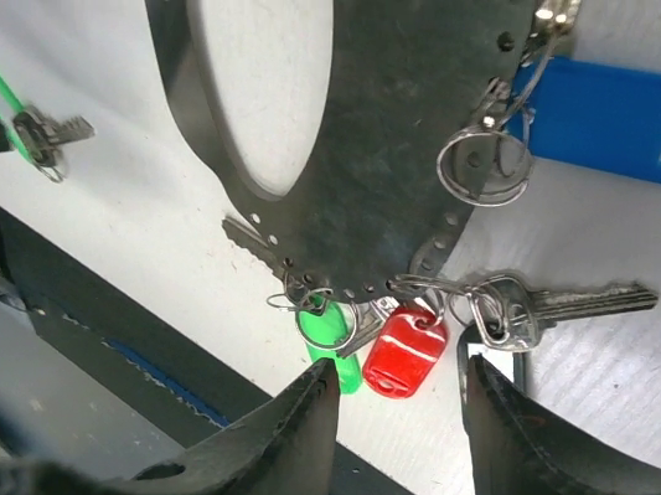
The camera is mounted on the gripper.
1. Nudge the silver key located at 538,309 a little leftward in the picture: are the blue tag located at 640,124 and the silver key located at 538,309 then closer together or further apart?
further apart
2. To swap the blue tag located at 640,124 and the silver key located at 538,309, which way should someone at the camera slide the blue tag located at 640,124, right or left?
left
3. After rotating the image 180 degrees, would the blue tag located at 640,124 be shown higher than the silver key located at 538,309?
no
